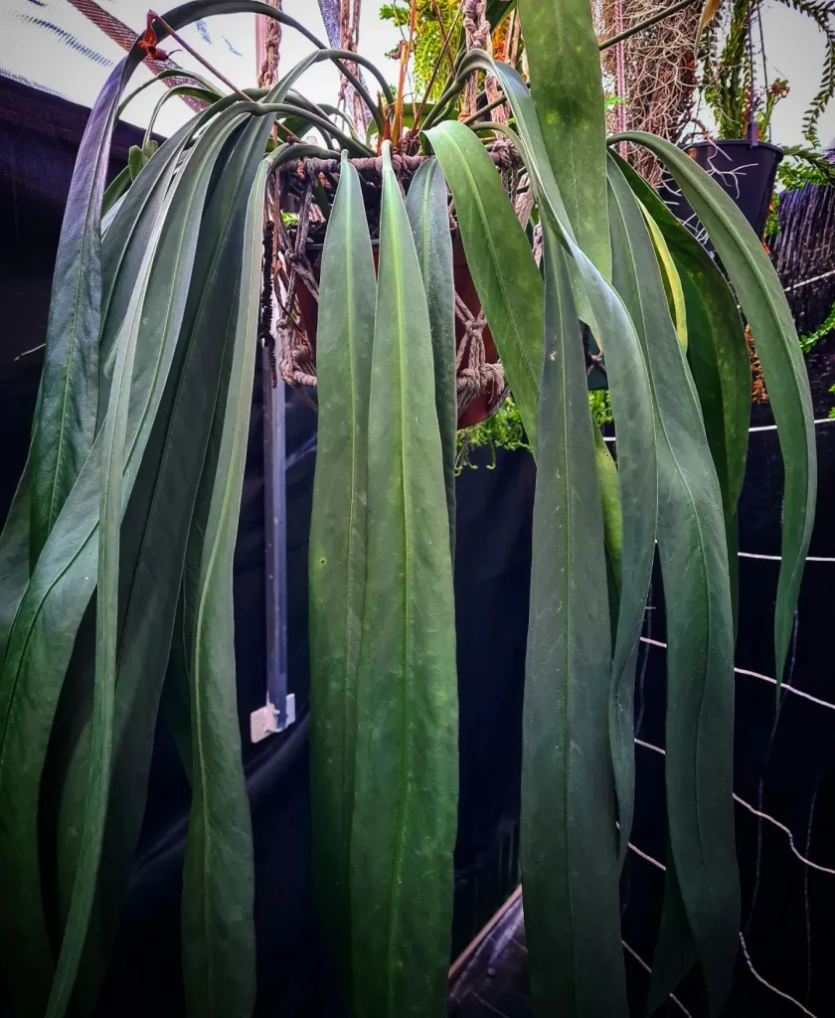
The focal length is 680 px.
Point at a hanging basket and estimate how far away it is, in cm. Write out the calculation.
Pixel: (307, 269)
Opposite edges: (275, 201), (507, 390)
Apparent span = √((507 - 275)² + (390 - 201)²) = 299 px
Real span ≈ 33.1 cm
Depth = focal length × real span / apparent span = 680 × 33.1 / 299 = 75.3 cm
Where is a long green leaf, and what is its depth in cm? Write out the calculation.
Pixel: (339, 543)
Opposite edges: (345, 158), (345, 970)
Apparent span = 970 - 158 = 812 px
Real span ≈ 67.4 cm
Depth = focal length × real span / apparent span = 680 × 67.4 / 812 = 56.4 cm
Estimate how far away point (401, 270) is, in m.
0.56
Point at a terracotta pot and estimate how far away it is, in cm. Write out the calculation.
Pixel: (461, 290)
Opposite edges: (300, 280), (498, 357)
Apparent span = √((498 - 300)² + (357 - 280)²) = 212 px
Real span ≈ 23.6 cm
Depth = focal length × real span / apparent span = 680 × 23.6 / 212 = 75.7 cm
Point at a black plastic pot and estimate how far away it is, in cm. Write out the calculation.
Pixel: (733, 178)
Opposite edges: (663, 198), (778, 165)
Apparent span = √((778 - 663)² + (198 - 165)²) = 120 px
Real span ≈ 17.4 cm
Depth = focal length × real span / apparent span = 680 × 17.4 / 120 = 98.6 cm
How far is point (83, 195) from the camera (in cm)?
59.6
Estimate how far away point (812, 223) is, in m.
1.21
